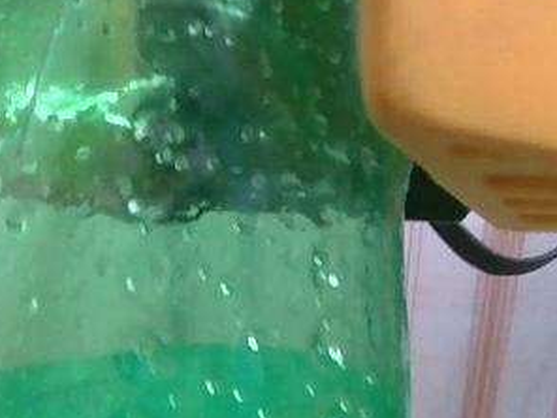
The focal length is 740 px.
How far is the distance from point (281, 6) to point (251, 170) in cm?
1.5

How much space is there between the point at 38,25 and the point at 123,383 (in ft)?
0.12

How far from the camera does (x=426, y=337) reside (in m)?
0.72

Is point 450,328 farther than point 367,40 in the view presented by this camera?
Yes

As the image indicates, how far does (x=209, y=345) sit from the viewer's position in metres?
0.07

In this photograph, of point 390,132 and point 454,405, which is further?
point 454,405

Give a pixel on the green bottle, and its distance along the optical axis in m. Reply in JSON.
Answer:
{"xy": [162, 390], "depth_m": 0.068}

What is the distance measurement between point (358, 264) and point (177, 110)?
0.079 feet

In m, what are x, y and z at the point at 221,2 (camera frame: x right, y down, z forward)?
(-0.005, -0.019, 0.070)

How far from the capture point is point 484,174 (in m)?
0.07

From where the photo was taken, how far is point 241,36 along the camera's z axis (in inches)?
2.77

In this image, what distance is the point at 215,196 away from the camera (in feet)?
0.23

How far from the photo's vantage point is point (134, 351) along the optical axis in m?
0.07

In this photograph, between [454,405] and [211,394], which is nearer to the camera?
[211,394]

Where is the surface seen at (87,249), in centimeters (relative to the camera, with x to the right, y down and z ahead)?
(-1.8, 0.4, 6.9)

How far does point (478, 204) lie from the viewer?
8.3 centimetres

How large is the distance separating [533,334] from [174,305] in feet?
2.30

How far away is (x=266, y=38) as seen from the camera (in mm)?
71
